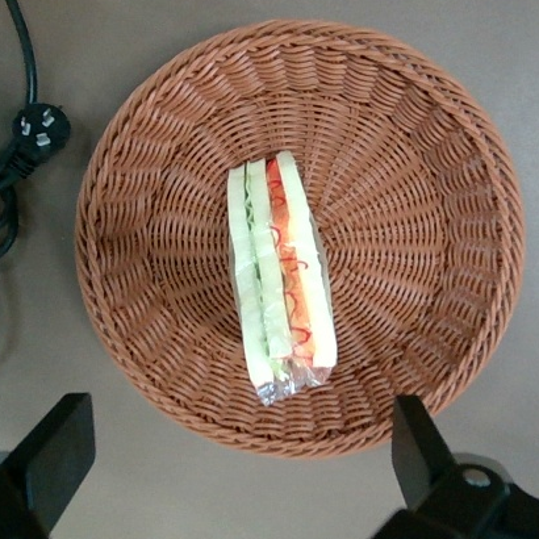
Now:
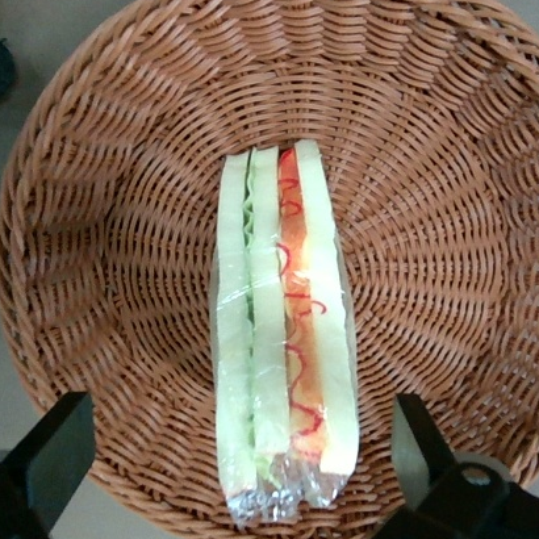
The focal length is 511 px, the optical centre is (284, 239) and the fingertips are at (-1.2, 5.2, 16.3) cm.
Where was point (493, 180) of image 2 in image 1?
[425, 162]
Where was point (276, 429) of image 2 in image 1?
[282, 341]
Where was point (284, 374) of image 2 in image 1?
[283, 309]
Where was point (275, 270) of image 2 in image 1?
[271, 244]
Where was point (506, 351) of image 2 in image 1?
[452, 286]
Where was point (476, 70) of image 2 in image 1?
[397, 88]
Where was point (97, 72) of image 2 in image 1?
[134, 125]
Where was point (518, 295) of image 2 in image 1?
[455, 243]
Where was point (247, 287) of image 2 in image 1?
[254, 257]
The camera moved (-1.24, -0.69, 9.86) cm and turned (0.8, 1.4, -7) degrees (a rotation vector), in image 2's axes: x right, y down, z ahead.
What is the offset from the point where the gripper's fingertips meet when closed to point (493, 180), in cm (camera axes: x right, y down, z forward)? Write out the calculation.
Same point in image 1: (425, 162)
Lens distortion: small
Corrected for the turn = (425, 162) rotated by (-0.8, -1.4, 7) degrees = (419, 187)
Disparity in x = 419 - 493 = -74 px
Pixels from centre = 419 - 284 = 135 px
Depth = (focal length * move right - pixels from centre * move ahead) / disparity = (511 * (-1.24) - 135 * 9.86) / (-74) = (-633.64 - 1331.1) / (-74) = -1964.74 / (-74) = 26.6 cm
Right of the camera = (x - centre x) * depth / focal length = (493 - 284) * 26.6 / 511 = 10.9 cm
Down from the camera = (y - centre y) * depth / focal length = (180 - 239) * 26.6 / 511 = -3.1 cm
From the fingertips = (right, down, depth) - fingertips = (10.9, -3.1, 26.6) - (-1.2, 5.2, 16.3) = (12.1, -8.3, 10.3) cm
Is that point where the fingertips would close? no
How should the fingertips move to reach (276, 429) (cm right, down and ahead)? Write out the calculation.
Same point in image 1: (282, 341)
Lens distortion: small
Corrected for the turn = (282, 341) rotated by (-0.8, -1.4, 7) degrees = (257, 347)
Disparity in y = 347 - 429 = -82 px
Pixels from centre = 347 - 239 = 108 px
Depth = (focal length * move down - pixels from centre * move ahead) / disparity = (511 * (-0.69) - 108 * 9.86) / (-82) = (-352.59 - 1064.88) / (-82) = -1417.47 / (-82) = 17.3 cm
Right of the camera = (x - centre x) * depth / focal length = (276 - 284) * 17.3 / 511 = -0.3 cm
Down from the camera = (y - centre y) * depth / focal length = (429 - 239) * 17.3 / 511 = 6.4 cm
From the fingertips = (right, down, depth) - fingertips = (-0.3, 6.4, 17.3) - (-1.2, 5.2, 16.3) = (0.9, 1.2, 1.0) cm
Is that point where the fingertips would close? maybe
